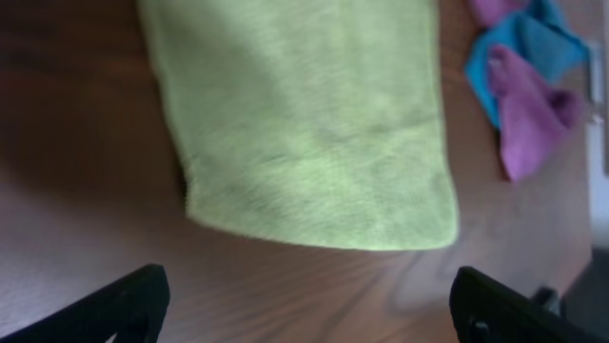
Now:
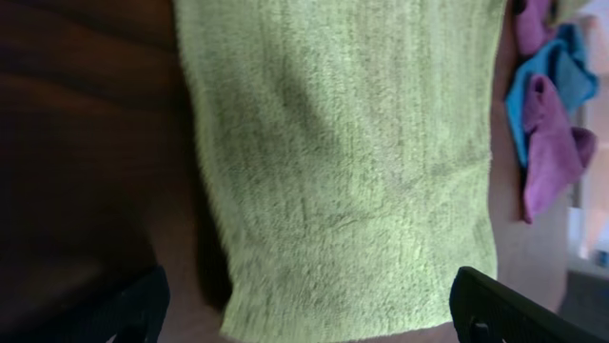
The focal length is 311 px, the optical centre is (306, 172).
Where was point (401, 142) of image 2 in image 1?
[333, 107]
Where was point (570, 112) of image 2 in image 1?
[551, 76]
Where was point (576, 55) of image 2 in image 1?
[549, 21]
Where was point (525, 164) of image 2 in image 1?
[498, 126]
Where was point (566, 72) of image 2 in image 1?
[538, 39]
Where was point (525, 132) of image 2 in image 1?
[493, 97]
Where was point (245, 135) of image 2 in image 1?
[201, 106]
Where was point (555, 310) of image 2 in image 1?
[577, 275]
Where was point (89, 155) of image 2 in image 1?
[112, 117]
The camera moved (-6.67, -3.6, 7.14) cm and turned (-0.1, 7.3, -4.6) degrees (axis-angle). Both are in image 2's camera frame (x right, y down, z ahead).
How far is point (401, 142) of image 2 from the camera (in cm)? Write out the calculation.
Same point in image 1: (333, 107)
Lens distortion: small
Without the rotation = (333, 107) rotated by (0.1, -7.3, 4.6) degrees = (298, 107)
Disparity in x = 298 - 401 = -103 px
Pixels from centre = 298 - 306 = -8 px
Depth = (focal length * move right - pixels from centre * move ahead) / disparity = (311 * (-6.67) - (-8) * 7.14) / (-103) = (-2074.37 - (-57.12)) / (-103) = -2017.25 / (-103) = 19.6 cm
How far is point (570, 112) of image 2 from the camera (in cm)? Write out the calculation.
Same point in image 1: (551, 76)
Lens distortion: small
Without the rotation = (551, 76) rotated by (0.1, -7.3, 4.6) degrees = (499, 100)
Disparity in x = 499 - 570 = -71 px
Pixels from centre = 499 - 306 = 193 px
Depth = (focal length * move right - pixels from centre * move ahead) / disparity = (311 * (-6.67) - 193 * 7.14) / (-71) = (-2074.37 - 1378.02) / (-71) = -3452.39 / (-71) = 48.6 cm
